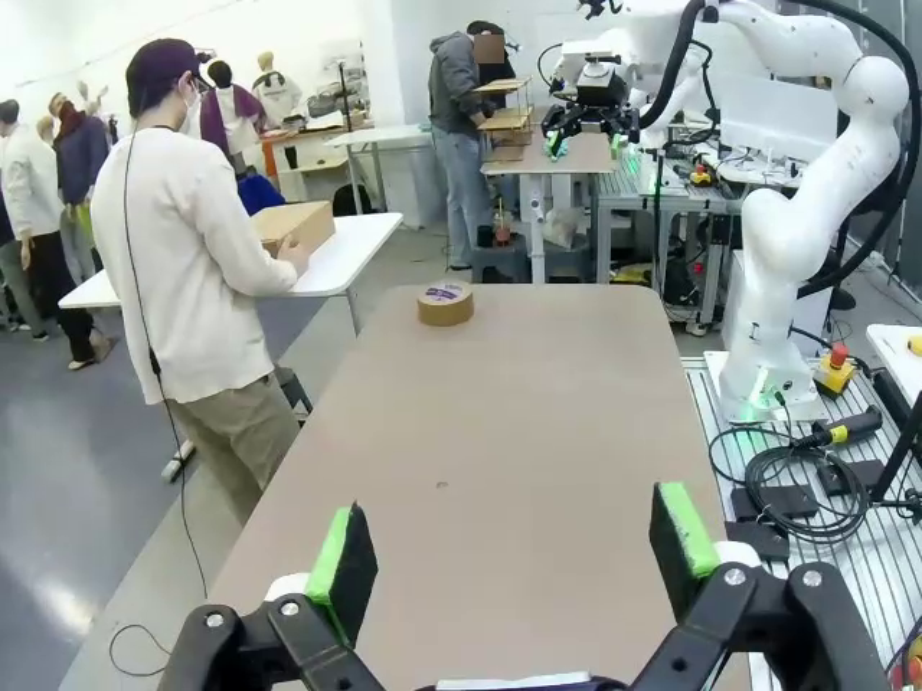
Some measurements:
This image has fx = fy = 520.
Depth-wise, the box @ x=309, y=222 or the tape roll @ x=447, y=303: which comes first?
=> In the depth comparison of the box @ x=309, y=222 and the tape roll @ x=447, y=303, the closer one is the tape roll.
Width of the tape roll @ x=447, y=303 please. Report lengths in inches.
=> Width-wise, the tape roll @ x=447, y=303 comes in at 4.2 inches.
